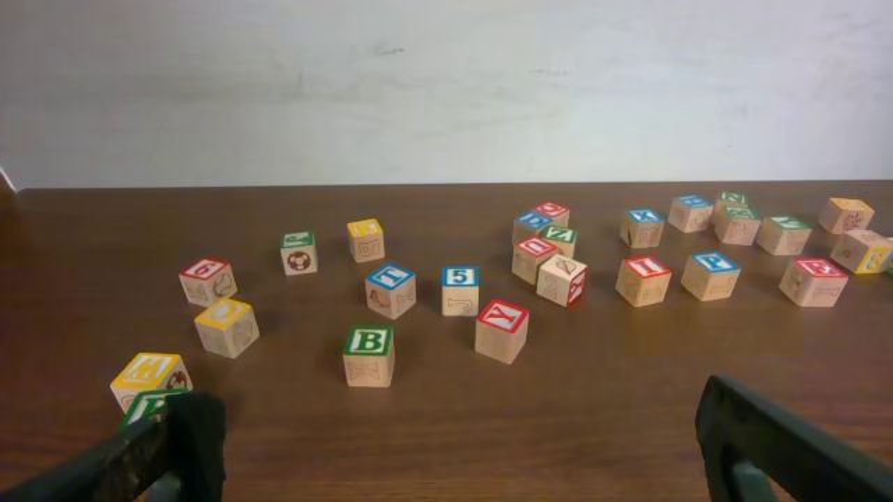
**How far the fingers are from the red-faced cube at pixel (814, 280), in mm?**
415

